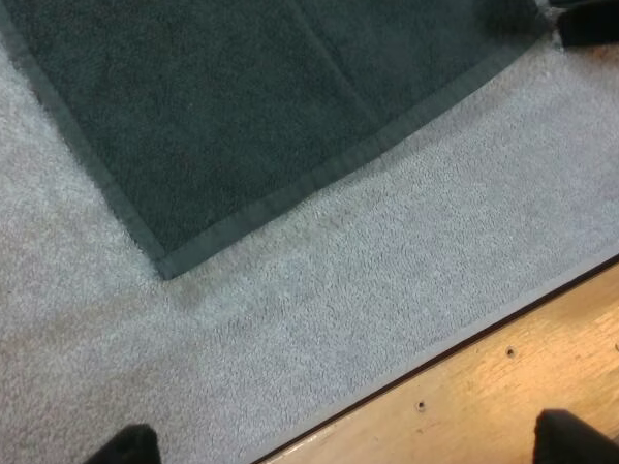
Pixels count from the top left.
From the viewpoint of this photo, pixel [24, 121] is 30.1 centimetres away.
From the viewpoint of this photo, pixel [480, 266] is 37.5 centimetres away.
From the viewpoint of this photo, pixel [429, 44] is 37.6 centimetres away.
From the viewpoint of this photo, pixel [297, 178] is 34.1 centimetres away.
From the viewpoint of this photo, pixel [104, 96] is 31.4 centimetres away.
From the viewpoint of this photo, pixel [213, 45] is 33.3 centimetres away.
